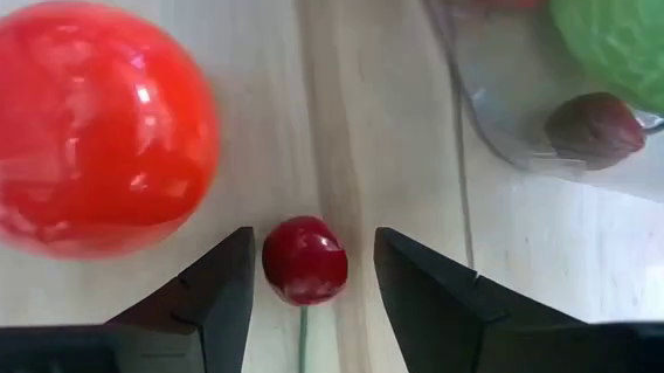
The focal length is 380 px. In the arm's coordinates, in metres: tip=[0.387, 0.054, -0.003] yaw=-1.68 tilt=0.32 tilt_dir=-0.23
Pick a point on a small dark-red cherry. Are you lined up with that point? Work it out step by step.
Small dark-red cherry: pixel (304, 257)
Where the gripper would land: (325, 243)
Offset right in the picture ≈ -0.007 m
Offset up in the picture ≈ -0.002 m
Picture right, in the arm's axes = (cos(yaw), sin(yaw)) = (cos(-1.68), sin(-1.68)) = (-0.109, -0.994)
Picture up, in the arm's axes = (-sin(yaw), cos(yaw)) = (0.994, -0.109)
Move = offset right · picture right + offset up · picture up = -0.007 · (-0.109, -0.994) + (-0.002) · (0.994, -0.109) = (-0.001, 0.007) m
Target = tip + move = (0.387, 0.054) + (-0.001, 0.007) = (0.386, 0.061) m
Length of the move = √((-0.001)² + 0.007²) = 0.007 m
Lined up (within 0.02 m)? 0.007 < 0.02, so yes
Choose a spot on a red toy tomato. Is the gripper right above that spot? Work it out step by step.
Red toy tomato: pixel (69, 128)
Where the gripper would land: (325, 243)
Offset right in the picture ≈ -0.049 m
Offset up in the picture ≈ 0.029 m
Picture right, in the arm's axes = (cos(yaw), sin(yaw)) = (cos(-1.68), sin(-1.68)) = (-0.109, -0.994)
Picture up, in the arm's axes = (-sin(yaw), cos(yaw)) = (0.994, -0.109)
Move = offset right · picture right + offset up · picture up = -0.049 · (-0.109, -0.994) + 0.029 · (0.994, -0.109) = (0.034, 0.046) m
Target = tip + move = (0.387, 0.054) + (0.034, 0.046) = (0.421, 0.100) m
Length of the move = √(0.034² + 0.046²) = 0.057 m
Lined up (within 0.02 m)? 0.057 ≥ 0.02, so no
